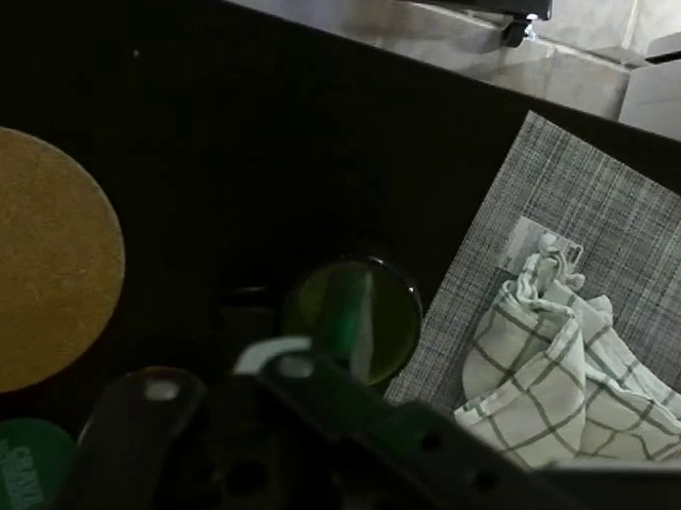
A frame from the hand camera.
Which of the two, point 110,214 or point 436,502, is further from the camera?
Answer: point 110,214
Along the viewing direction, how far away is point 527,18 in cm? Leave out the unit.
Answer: 118.7
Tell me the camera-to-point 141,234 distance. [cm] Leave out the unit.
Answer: 54.8
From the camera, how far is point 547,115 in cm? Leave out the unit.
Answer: 56.7
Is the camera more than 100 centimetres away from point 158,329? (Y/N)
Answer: N
